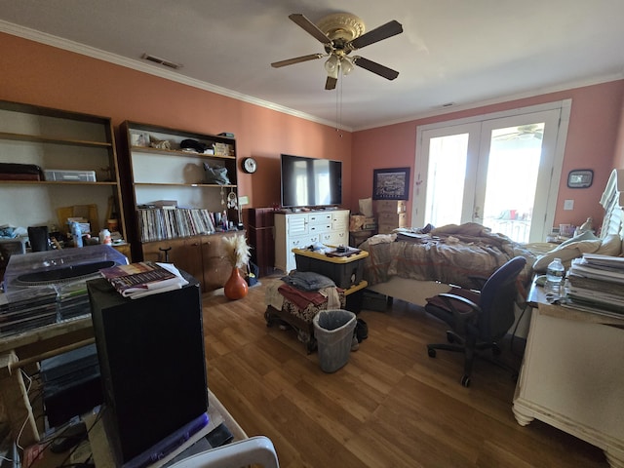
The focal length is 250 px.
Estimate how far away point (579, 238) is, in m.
2.273
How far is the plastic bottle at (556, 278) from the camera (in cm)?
154.4
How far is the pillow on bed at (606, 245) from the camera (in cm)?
172.4
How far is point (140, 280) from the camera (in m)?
0.679
